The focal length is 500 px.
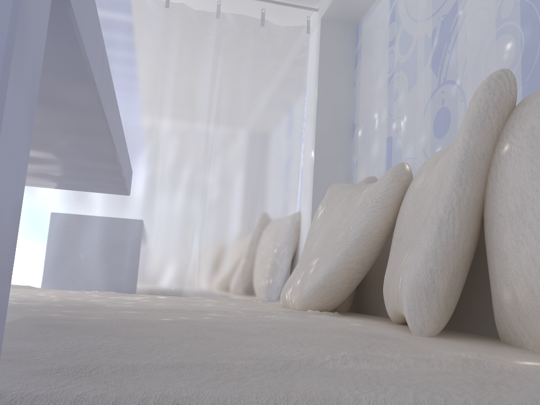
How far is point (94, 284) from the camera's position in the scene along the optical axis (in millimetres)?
2285

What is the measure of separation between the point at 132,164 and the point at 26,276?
68 centimetres

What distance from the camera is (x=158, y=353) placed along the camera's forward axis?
1.73ft

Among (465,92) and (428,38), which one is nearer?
(465,92)

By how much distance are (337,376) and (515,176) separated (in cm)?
56

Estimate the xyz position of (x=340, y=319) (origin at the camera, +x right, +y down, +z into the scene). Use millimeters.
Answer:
(158, 261, 1120)

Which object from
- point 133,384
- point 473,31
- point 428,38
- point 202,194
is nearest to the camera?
point 133,384

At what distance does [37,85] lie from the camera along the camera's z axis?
1.05ft

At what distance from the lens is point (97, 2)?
246 cm

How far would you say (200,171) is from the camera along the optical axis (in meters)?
2.47

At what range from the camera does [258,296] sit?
248 centimetres

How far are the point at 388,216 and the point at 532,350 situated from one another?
65cm

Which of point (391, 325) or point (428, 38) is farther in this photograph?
point (428, 38)

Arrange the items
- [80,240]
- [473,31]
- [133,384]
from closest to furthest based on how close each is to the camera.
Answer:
[133,384] → [473,31] → [80,240]

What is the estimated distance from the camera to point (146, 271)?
7.81 feet

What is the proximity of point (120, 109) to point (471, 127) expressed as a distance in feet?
6.13

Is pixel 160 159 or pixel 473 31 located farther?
pixel 160 159

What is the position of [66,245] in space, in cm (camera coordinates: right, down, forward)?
(-92, 19, 228)

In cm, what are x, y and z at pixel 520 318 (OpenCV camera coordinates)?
(39, 18, 78)

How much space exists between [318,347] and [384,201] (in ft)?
2.65

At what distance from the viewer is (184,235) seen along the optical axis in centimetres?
239

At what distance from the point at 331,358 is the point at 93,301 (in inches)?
43.8

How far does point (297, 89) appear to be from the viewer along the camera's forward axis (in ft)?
8.66
